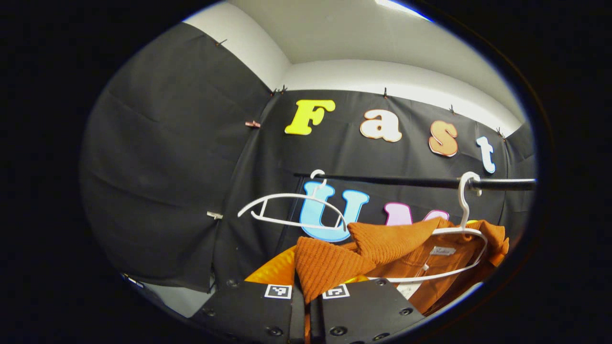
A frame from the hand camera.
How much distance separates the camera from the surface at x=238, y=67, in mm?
801 millimeters
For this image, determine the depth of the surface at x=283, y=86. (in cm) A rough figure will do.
119 centimeters
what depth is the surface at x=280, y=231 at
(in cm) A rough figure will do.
77 centimeters
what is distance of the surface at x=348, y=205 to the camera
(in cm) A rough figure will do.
68 centimeters
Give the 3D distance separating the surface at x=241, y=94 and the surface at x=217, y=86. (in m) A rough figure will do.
0.21 meters
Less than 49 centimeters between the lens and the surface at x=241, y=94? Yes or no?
no
